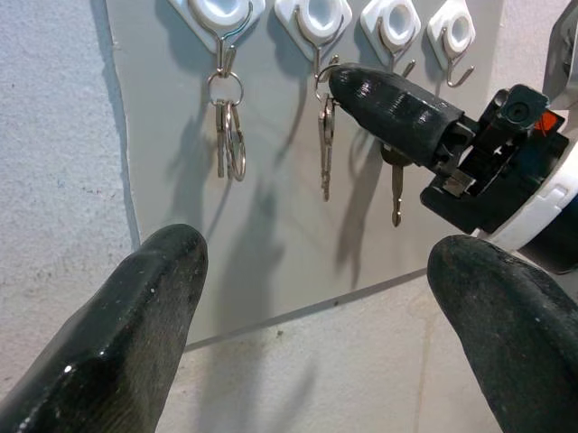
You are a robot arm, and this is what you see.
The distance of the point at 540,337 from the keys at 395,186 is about 21.0 centimeters.
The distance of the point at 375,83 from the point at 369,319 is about 20.9 centimeters.
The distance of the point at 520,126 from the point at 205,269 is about 12.6 centimeters.
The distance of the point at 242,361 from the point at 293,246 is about 9.0 centimeters.
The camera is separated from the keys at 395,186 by 26.4 centimeters.
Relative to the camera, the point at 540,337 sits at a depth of 6.1 centimeters.
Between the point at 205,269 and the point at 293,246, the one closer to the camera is the point at 205,269.
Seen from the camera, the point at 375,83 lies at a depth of 17.7 centimeters.
